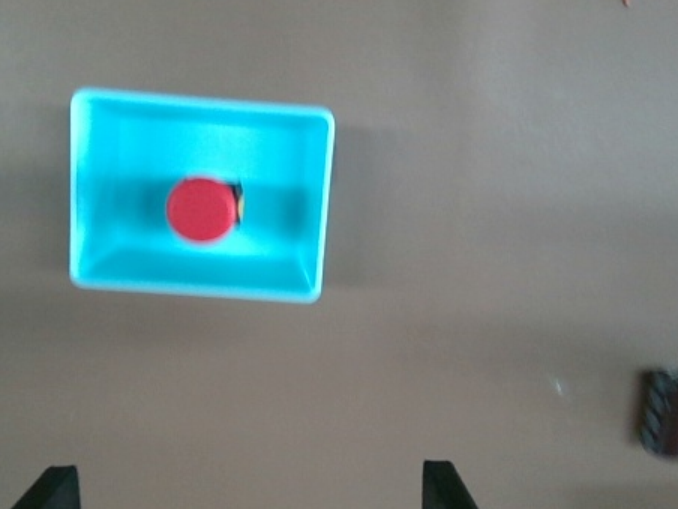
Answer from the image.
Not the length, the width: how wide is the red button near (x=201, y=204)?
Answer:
0.038 metres
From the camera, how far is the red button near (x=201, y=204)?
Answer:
0.316 metres
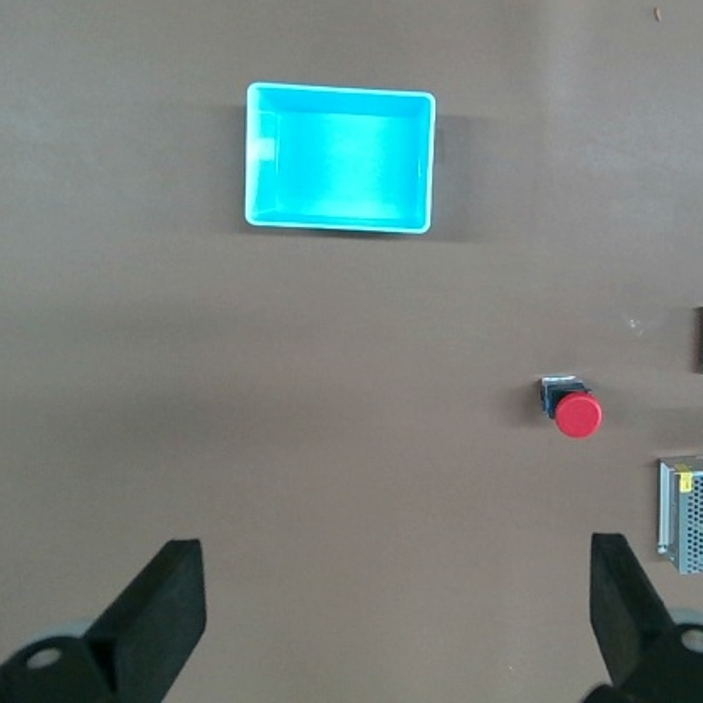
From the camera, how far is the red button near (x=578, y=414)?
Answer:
0.535 metres
